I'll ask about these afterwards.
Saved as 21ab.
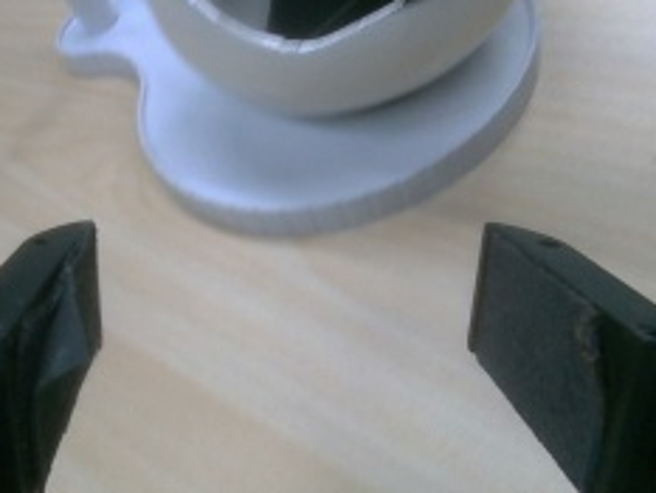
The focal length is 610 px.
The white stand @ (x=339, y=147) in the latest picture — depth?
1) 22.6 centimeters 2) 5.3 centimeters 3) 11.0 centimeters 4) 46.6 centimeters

1

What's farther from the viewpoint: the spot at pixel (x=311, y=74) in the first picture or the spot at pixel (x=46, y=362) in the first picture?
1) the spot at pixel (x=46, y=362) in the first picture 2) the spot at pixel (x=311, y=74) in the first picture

2

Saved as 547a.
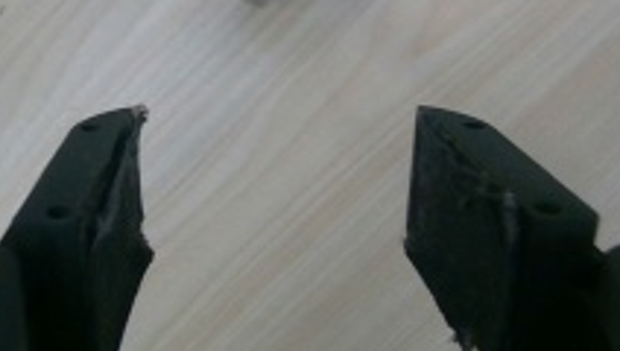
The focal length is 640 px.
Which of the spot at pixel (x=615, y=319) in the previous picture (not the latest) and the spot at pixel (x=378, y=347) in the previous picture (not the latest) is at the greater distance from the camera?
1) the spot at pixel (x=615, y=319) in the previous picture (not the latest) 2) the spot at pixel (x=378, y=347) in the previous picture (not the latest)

2

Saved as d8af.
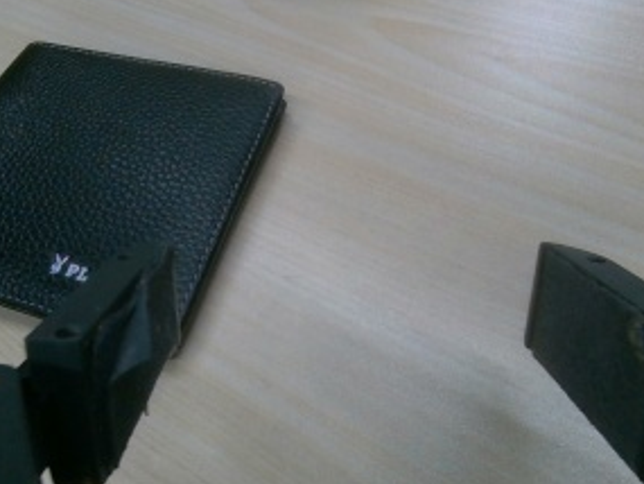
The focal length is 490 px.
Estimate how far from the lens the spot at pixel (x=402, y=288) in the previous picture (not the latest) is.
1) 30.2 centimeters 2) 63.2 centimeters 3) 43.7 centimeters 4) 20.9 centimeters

1

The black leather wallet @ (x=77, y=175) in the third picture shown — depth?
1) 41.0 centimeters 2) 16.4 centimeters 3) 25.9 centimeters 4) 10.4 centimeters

2

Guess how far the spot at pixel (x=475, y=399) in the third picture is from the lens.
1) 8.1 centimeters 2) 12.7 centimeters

2

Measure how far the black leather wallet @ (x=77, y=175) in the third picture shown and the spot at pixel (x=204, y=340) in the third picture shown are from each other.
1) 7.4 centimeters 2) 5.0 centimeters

1

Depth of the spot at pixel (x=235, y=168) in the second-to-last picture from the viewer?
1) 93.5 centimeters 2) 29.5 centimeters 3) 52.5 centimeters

2

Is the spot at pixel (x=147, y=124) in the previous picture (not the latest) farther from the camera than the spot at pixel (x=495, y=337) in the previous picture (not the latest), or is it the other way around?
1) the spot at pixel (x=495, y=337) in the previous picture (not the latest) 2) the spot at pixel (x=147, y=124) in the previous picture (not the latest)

2

